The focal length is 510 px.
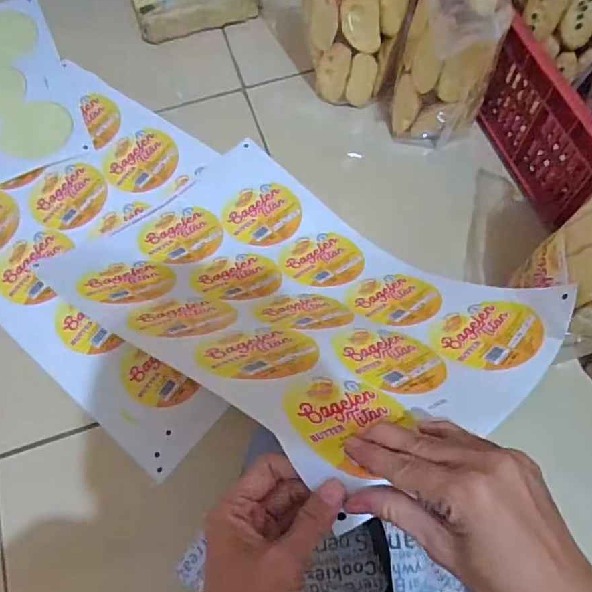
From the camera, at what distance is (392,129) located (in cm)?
66.7

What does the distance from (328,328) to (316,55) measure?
1.241 feet

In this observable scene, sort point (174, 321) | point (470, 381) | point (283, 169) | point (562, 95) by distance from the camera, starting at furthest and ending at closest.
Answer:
point (283, 169)
point (562, 95)
point (174, 321)
point (470, 381)

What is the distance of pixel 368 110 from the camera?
0.687m

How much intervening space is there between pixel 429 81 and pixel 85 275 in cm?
43.2

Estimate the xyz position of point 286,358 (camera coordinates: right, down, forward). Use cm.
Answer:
(-0.7, 4.9, 39.6)

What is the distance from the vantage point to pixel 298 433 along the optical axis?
0.313 metres

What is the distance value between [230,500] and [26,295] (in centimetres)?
43.2

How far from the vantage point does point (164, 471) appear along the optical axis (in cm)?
53.4

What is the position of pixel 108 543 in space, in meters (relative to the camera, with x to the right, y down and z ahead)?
(-0.190, 0.250, 0.514)

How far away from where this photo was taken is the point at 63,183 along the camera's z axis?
0.662 m

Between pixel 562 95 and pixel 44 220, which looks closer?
pixel 562 95

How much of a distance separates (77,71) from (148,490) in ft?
1.900

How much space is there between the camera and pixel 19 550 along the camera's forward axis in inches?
20.19

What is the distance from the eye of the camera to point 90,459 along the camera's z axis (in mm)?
545

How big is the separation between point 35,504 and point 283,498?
35.3 centimetres

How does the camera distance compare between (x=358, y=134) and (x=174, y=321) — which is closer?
(x=174, y=321)

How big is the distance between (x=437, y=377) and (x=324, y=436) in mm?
140

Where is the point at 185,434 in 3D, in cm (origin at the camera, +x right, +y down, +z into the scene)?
(-11.8, 14.9, 54.6)

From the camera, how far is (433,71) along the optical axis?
552 mm

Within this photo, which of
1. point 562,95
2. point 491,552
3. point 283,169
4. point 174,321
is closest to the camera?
point 491,552

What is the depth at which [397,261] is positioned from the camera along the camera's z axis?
588 millimetres

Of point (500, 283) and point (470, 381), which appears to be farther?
point (500, 283)
